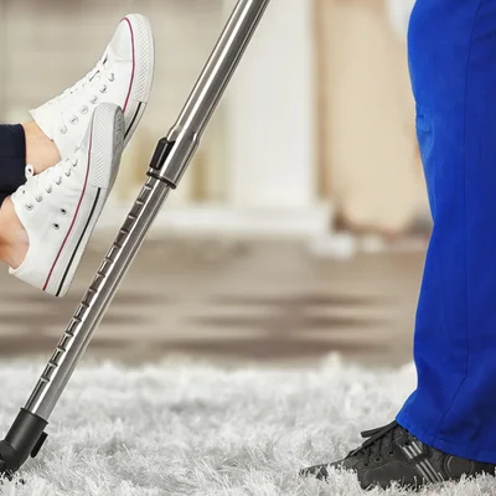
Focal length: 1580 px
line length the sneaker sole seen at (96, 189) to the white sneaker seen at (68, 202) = 0.04 meters
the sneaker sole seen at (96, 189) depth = 1.92 meters
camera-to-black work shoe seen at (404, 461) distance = 1.89 meters
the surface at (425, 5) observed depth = 1.88 meters
